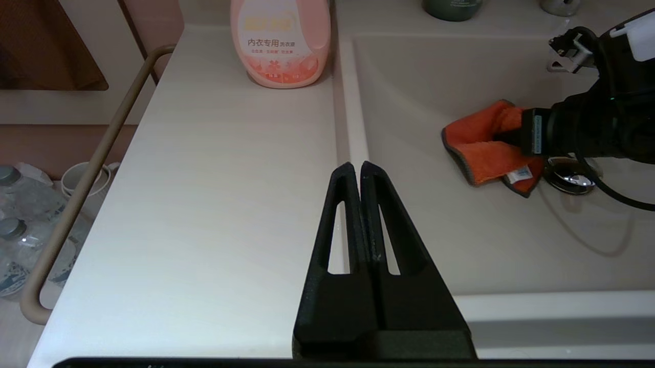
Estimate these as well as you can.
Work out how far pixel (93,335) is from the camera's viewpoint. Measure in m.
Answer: 0.242 meters
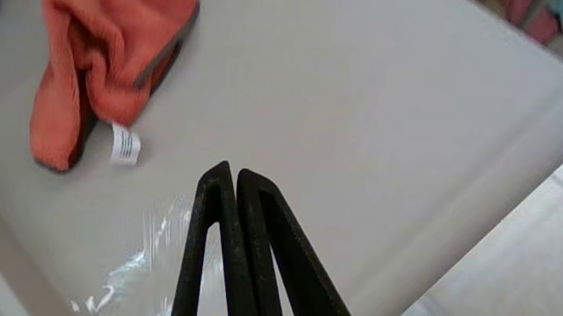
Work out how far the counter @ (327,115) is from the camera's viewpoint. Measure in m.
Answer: 0.390 meters
